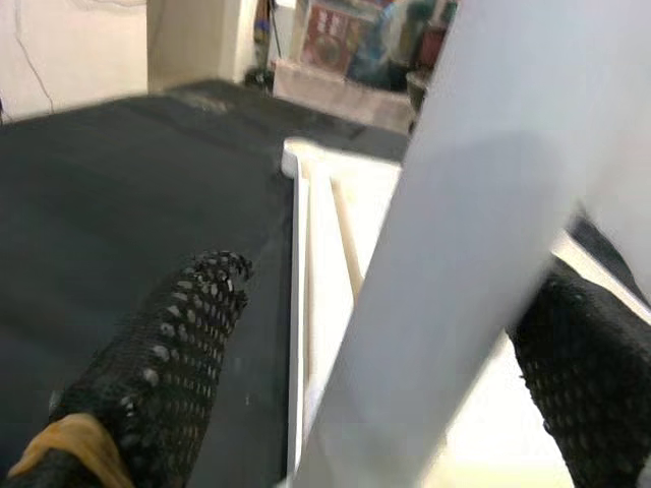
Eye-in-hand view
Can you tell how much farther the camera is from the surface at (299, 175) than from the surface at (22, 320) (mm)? 224 millimetres.
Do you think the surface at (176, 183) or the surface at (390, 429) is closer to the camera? The surface at (390, 429).
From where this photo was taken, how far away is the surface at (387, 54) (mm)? 1217 millimetres.
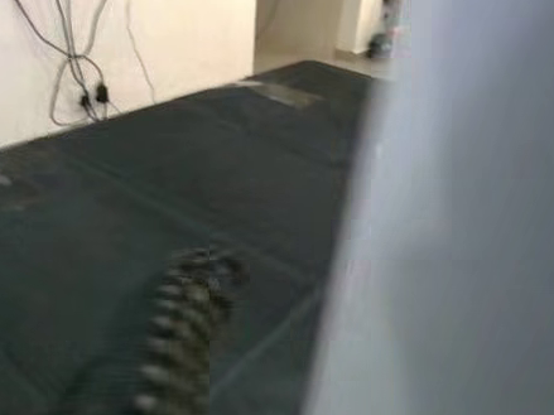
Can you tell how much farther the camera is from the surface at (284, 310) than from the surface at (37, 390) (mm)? 78 millimetres.
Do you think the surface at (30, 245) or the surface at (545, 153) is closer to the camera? The surface at (545, 153).
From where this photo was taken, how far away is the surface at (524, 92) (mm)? 47 millimetres.
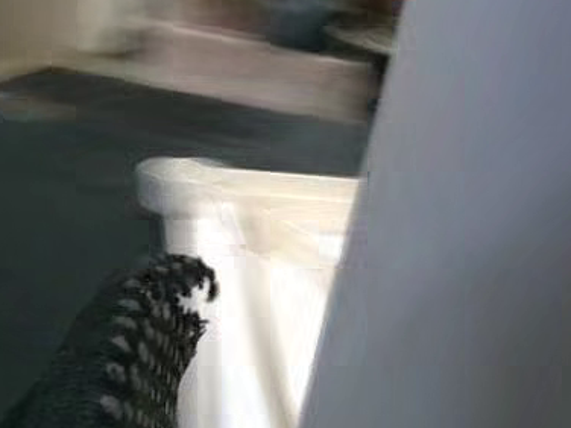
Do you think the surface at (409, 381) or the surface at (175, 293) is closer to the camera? The surface at (409, 381).
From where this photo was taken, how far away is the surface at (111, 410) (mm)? 66 millimetres.
